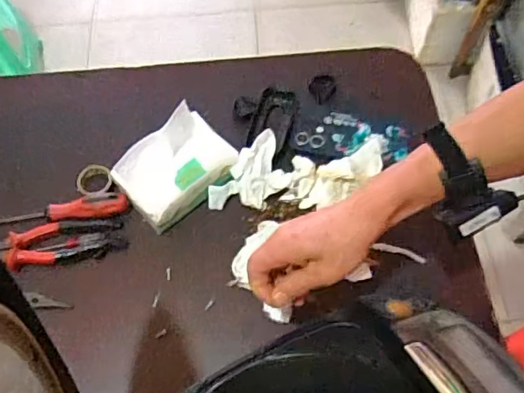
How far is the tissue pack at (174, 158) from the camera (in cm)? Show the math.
Endpoints: (133, 206), (216, 132)
Physical span ≈ 14.3 cm
Span in the image = sqrt((216 - 133)^2 + (206 - 132)^2) = 111 px
Focal length ≈ 530 px
Distance from the camera = focal length * physical span / span in the image = 530 * 14.3 / 111 = 68.3 cm
